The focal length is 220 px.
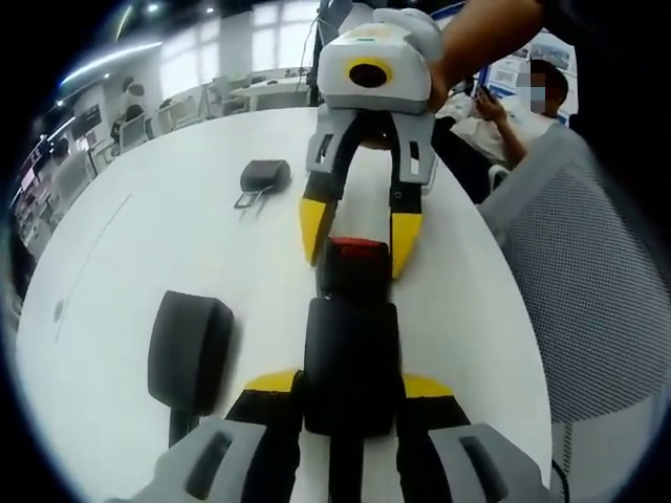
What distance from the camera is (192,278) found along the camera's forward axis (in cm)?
15.4

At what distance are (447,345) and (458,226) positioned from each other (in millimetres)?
143

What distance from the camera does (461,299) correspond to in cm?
16.4

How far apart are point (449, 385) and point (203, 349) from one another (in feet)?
0.499

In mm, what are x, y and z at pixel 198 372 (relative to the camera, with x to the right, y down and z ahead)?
(-81, 56, 95)

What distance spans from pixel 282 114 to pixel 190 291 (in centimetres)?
58.9

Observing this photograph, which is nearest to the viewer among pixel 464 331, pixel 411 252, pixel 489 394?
pixel 489 394

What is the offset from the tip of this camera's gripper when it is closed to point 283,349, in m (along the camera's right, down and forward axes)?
(-0.042, -0.010, 0.015)

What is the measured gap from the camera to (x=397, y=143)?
149 mm

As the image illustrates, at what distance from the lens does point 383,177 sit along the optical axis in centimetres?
27.2

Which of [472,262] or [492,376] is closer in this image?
[492,376]

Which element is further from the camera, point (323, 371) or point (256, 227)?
point (256, 227)

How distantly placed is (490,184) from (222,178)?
33.04 inches

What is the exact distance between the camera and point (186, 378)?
9.0cm

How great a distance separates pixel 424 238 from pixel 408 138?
9.7 centimetres

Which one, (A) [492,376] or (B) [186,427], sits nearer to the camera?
(B) [186,427]

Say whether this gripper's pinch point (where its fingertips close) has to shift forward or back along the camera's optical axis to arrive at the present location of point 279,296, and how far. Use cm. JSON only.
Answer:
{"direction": "forward", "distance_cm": 3.8}

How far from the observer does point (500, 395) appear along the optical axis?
114 mm

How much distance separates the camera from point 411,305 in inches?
6.21

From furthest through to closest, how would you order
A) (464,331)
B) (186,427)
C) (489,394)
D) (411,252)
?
(411,252)
(464,331)
(489,394)
(186,427)

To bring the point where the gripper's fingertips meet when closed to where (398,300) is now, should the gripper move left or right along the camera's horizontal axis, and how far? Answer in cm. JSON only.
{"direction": "right", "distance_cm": 3.6}

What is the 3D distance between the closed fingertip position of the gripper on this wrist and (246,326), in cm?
7.6

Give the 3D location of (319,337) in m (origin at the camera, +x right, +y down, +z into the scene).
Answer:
(-0.013, 0.032, 0.104)

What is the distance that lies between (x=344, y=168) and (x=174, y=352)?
18.1cm

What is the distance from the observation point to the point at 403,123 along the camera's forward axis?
14.1cm

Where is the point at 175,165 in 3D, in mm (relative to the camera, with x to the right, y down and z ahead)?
(-323, -204, 295)

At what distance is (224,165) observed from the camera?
281 millimetres
